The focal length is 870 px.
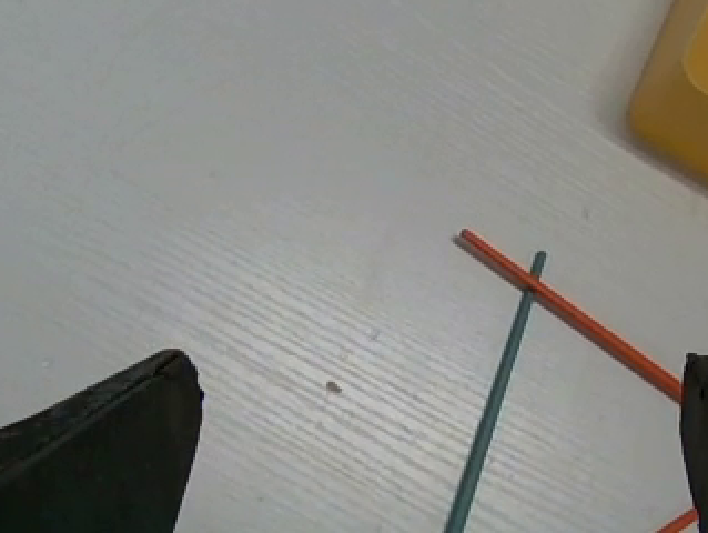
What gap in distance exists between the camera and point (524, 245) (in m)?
0.409

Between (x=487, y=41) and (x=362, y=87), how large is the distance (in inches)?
2.83

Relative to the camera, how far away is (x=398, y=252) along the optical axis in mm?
396

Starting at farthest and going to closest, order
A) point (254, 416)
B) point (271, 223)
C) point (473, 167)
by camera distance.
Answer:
point (473, 167)
point (271, 223)
point (254, 416)

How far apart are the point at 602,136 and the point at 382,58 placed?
0.118 meters

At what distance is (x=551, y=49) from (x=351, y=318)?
0.586ft

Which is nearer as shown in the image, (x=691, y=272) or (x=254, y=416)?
(x=254, y=416)

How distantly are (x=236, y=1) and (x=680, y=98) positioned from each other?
0.212 metres

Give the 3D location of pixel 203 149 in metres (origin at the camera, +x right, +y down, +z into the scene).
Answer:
(-0.065, -0.051, 0.392)

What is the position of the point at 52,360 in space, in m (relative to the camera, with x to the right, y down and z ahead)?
(-0.116, 0.037, 0.356)

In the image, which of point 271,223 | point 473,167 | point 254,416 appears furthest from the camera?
point 473,167

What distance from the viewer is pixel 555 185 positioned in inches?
16.55

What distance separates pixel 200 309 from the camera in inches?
14.67

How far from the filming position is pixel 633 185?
43.0 cm

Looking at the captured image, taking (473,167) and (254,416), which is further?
(473,167)

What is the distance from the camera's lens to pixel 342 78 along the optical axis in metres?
0.414

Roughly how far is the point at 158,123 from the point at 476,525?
0.724 feet

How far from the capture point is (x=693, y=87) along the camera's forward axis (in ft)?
1.265

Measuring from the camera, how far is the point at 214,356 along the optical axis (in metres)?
0.368

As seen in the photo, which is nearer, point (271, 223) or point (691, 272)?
point (271, 223)

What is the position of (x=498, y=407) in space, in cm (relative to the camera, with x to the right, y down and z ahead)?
(6.4, 6.3, 38.3)

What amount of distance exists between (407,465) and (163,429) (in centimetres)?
24.7

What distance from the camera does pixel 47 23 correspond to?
39.4cm
